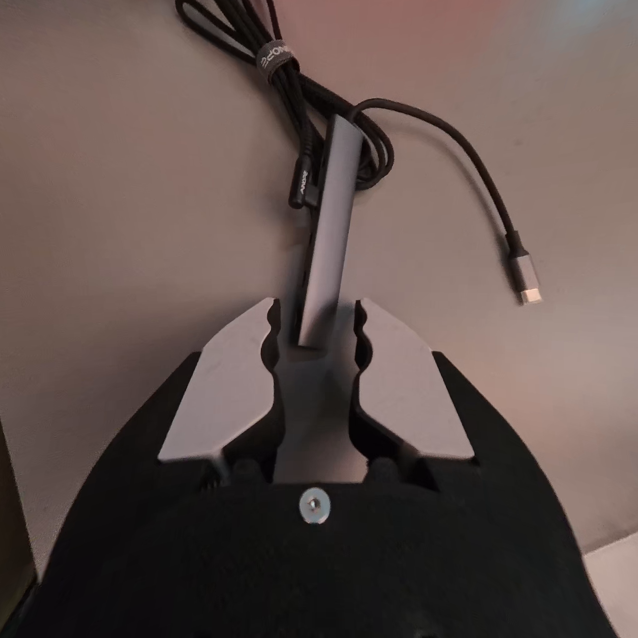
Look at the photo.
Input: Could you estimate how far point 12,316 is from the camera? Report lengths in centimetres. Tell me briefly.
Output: Approximately 13.2 centimetres.
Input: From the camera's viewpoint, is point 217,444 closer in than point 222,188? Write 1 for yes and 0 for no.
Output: 1
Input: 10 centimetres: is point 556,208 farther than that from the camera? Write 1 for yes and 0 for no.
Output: 1
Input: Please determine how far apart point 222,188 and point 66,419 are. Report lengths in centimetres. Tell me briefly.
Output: Best guess: 14.2 centimetres.
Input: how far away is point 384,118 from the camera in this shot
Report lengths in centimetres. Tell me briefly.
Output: That's 17.6 centimetres.
